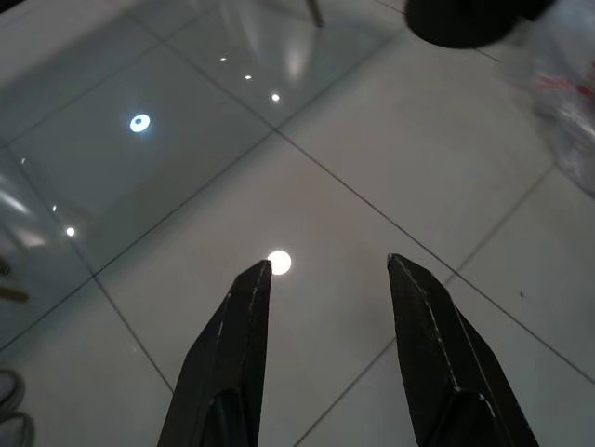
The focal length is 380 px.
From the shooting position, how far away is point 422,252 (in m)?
0.72

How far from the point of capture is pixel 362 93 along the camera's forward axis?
0.91 m

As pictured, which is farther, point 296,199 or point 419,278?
point 296,199

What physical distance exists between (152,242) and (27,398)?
15.34 inches

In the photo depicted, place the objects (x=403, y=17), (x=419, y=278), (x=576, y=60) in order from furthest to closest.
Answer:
(x=403, y=17), (x=576, y=60), (x=419, y=278)

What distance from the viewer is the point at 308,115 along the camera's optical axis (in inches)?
35.40

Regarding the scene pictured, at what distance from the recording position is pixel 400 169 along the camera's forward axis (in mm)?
803

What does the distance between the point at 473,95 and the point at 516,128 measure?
0.12 metres

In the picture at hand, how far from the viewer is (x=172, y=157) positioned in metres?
0.92

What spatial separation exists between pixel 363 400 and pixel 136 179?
2.294ft

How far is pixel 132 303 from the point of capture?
78.9 cm

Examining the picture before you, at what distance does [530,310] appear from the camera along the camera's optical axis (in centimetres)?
64.4

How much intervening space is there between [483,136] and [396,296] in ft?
2.72

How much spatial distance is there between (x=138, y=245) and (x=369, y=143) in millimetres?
554

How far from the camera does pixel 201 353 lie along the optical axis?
0.249ft

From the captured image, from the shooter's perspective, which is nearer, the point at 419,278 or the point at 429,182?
the point at 419,278

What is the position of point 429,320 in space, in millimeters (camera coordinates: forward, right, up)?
(80, 27, -21)

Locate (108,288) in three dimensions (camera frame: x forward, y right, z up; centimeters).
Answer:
(81.4, -41.6, -14.2)

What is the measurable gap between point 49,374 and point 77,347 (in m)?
0.07

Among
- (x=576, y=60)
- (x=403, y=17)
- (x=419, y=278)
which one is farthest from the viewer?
(x=403, y=17)

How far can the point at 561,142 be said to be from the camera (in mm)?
786

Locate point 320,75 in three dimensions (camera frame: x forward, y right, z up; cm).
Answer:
(95.5, 4.5, 36.6)

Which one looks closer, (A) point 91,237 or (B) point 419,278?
(B) point 419,278
